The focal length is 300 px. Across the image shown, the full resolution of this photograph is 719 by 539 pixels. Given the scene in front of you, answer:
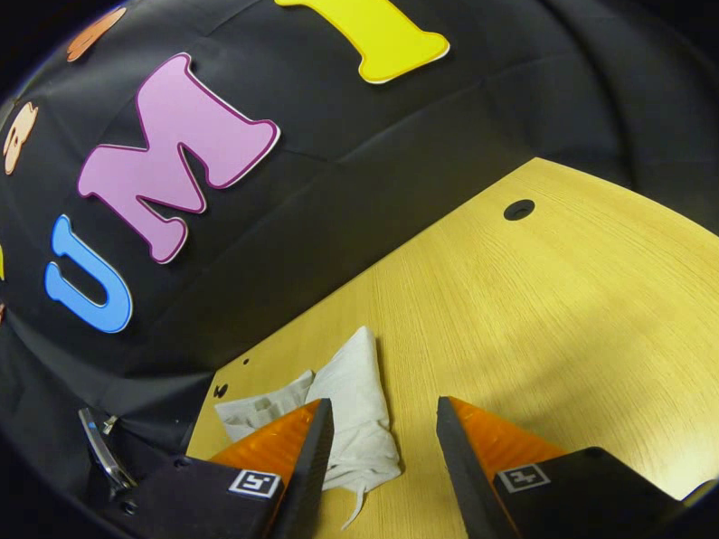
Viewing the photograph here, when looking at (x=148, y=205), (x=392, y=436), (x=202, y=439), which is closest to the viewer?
(x=392, y=436)

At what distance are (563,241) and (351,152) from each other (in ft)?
1.184

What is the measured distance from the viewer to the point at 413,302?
456 mm

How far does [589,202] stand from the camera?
324 mm

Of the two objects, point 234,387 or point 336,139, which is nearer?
point 336,139

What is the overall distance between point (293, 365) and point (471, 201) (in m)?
0.532

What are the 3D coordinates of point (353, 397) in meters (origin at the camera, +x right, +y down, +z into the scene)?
(-0.010, 0.184, 0.336)

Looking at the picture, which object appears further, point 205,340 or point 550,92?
point 205,340

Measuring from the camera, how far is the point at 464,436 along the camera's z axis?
3.80 inches

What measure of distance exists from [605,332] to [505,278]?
0.560ft

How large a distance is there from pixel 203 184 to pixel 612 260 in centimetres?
61.4

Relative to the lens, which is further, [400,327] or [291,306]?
[291,306]

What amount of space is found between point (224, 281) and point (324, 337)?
247mm

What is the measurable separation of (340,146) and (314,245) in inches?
8.51

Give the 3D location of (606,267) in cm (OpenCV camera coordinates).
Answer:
(28.9, -0.6, 24.9)

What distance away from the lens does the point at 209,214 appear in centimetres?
46.3

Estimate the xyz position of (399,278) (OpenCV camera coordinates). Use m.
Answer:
(0.073, 0.020, 0.527)

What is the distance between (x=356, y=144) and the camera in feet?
1.435

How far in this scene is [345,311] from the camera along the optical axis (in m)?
0.571

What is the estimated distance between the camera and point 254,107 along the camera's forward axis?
0.367 metres

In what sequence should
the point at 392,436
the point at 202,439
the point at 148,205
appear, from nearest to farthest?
the point at 392,436 → the point at 148,205 → the point at 202,439

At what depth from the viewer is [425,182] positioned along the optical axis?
493 mm

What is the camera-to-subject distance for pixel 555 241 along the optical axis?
333 millimetres
